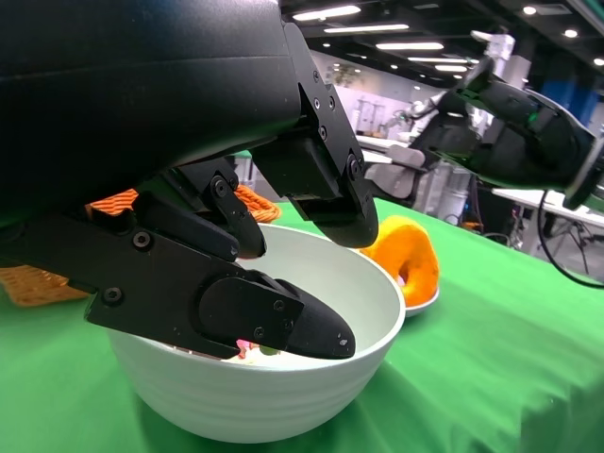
what depth is the point at 28,305 at
Measure in millimeters.
Answer: 340
The bowl seen at 283,396 is how far from the camera? Measure in millimeters.
Answer: 176
Give the 3D distance separating the bowl seen at 283,396 and the plate seen at 416,310. Measure in millimeters.
Answer: 278
How far into the scene is the plate seen at 416,310, counting from the camera? Measure in millimeters.
Answer: 419
Range to the point at 407,401? Measure in millimeters.
Answer: 304
